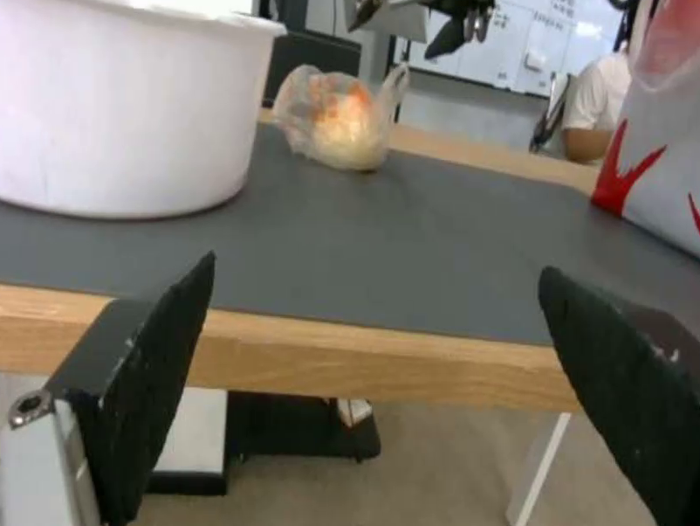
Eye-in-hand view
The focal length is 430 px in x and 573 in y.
Which lies at a shorter distance from the camera: the small bag at pixel (339, 125) or the surface at (369, 388)? Return JSON.
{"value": "surface at (369, 388)"}
how far between the takeout bag at pixel (692, 138) and the small bag at pixel (339, 125)
(in centimeters) Return JSON.
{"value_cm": 35.4}
Calculate the distance from the bowl at pixel (89, 96) to the surface at (393, 320). (in centimeters) Return JSON.
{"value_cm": 17.3}
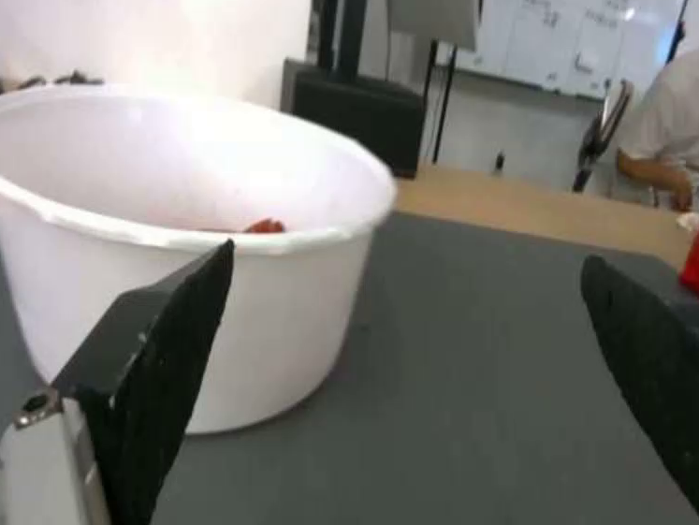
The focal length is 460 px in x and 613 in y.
Which lies at a shorter distance from the camera: the surface at (58, 122) or the bowl at pixel (174, 240)? Return JSON.
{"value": "bowl at pixel (174, 240)"}
how far between the bowl at pixel (174, 240) and the surface at (503, 70)
(in centimeters) Return JSON.
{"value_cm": 297.2}
Calculate the distance from the surface at (649, 16) to the surface at (419, 328). (in centimeters) Return JSON.
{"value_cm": 329.2}
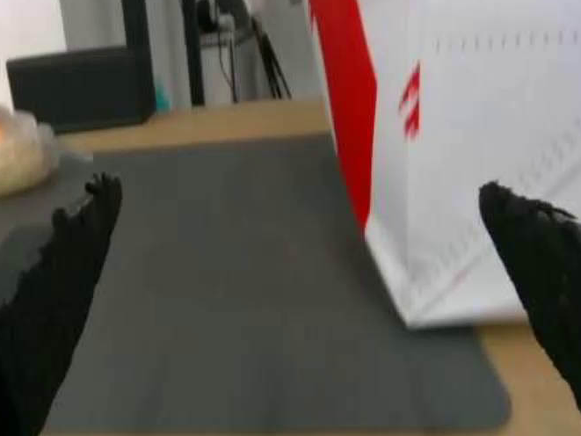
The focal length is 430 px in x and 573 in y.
Which lies at a shorter distance from the camera: the black box at pixel (80, 88) or the surface at (244, 221)? Return JSON.
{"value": "surface at (244, 221)"}
how far between the black box at pixel (80, 88) and the takeout bag at pixel (526, 78)
(in centimeters) Return JSON.
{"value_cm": 64.9}
Calculate the distance from the surface at (478, 407) to the surface at (117, 405). (in centimeters) Return JSON.
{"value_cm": 16.7}
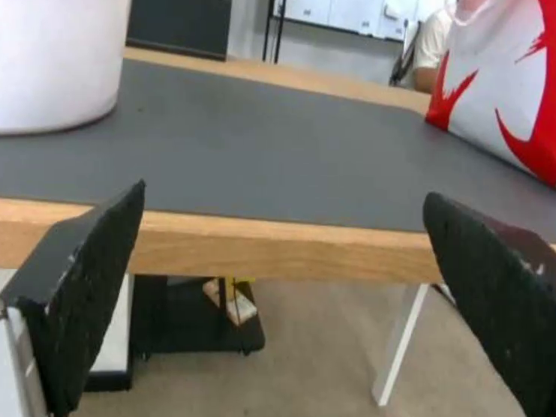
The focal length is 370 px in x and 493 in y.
Which lies at a shorter distance from the camera: the bag at pixel (547, 67) or the surface at (354, 256)? Return JSON.
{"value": "surface at (354, 256)"}
how far between the surface at (322, 40) and the bag at pixel (547, 67)
(in centimeters) Return JSON.
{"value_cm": 286.5}
Calculate the distance from the surface at (284, 337) to the surface at (314, 63). (in centimeters) Return JSON.
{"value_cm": 220.7}
